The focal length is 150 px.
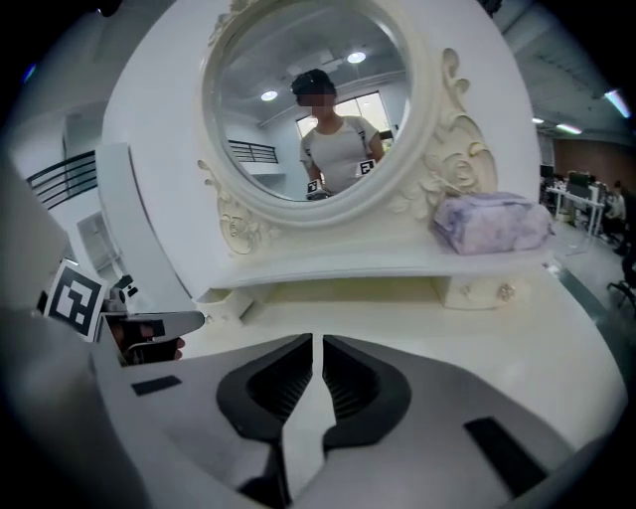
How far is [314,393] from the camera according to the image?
15.0cm

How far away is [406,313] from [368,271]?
0.330 feet

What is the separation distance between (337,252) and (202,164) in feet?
1.410

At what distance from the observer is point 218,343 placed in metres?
0.267

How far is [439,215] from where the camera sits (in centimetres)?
20.0

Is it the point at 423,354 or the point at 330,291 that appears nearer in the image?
the point at 423,354

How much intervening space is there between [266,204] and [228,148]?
0.201 meters

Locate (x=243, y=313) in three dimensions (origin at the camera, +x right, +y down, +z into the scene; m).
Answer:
(-0.183, 0.133, 0.338)

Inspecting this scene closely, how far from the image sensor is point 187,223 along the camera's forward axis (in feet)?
1.706

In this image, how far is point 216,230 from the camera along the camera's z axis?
473mm

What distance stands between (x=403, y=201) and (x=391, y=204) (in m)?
0.023

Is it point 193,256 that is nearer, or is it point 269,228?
point 269,228

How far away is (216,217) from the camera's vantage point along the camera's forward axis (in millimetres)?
442

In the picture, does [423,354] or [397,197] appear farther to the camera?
[397,197]

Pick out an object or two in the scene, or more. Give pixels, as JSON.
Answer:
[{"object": "pale purple soft pack", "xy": [492, 220]}]

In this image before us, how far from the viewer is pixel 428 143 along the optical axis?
6.56 inches

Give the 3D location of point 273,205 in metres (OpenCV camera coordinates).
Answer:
(-0.095, -0.117, 0.304)

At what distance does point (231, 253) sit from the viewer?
0.442 meters
